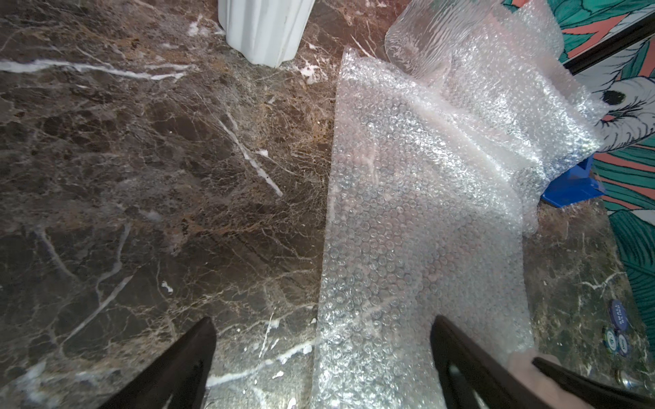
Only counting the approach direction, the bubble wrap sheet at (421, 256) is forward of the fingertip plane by 14.7 cm.
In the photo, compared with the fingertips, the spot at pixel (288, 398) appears lower.
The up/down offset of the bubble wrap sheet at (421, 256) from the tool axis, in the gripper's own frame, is 8.9 cm down.
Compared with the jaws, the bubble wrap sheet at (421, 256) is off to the right.
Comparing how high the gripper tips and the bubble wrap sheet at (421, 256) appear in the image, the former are lower.
